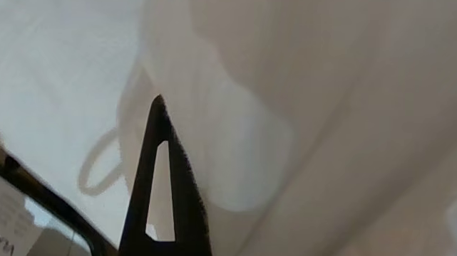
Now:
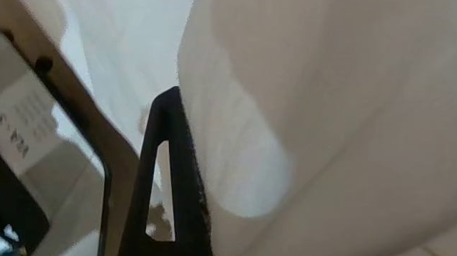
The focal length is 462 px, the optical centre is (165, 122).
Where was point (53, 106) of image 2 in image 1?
[24, 200]
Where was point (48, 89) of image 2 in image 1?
[17, 186]
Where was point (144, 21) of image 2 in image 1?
[5, 131]
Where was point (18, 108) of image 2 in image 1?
out of view
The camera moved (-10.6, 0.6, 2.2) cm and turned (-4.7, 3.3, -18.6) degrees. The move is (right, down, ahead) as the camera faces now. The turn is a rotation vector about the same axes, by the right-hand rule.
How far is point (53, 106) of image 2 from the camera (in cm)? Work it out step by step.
Match in image 1: (24, 200)
Lens distortion: small
Corrected for the turn = (24, 200) rotated by (4.7, -3.3, 18.6) degrees = (-16, 109)
Shift in x = -16 - 53 = -69 px
Pixels from centre = -16 - 165 = -181 px
Depth = (focal length * move right - pixels from centre * move ahead) / shift = (462 * (-10.6) - (-181) * 2.2) / (-69) = (-4897.2 - (-398.2)) / (-69) = -4499 / (-69) = 65.2 cm
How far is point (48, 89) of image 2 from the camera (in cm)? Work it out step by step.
Match in image 1: (17, 186)
Lens distortion: small
Corrected for the turn = (17, 186) rotated by (4.7, -3.3, 18.6) degrees = (-19, 94)
Shift in x = -19 - 48 = -67 px
Pixels from centre = -19 - 165 = -184 px
Depth = (focal length * move right - pixels from centre * move ahead) / shift = (462 * (-10.6) - (-184) * 2.2) / (-67) = (-4897.2 - (-404.8)) / (-67) = -4492.4 / (-67) = 67.1 cm
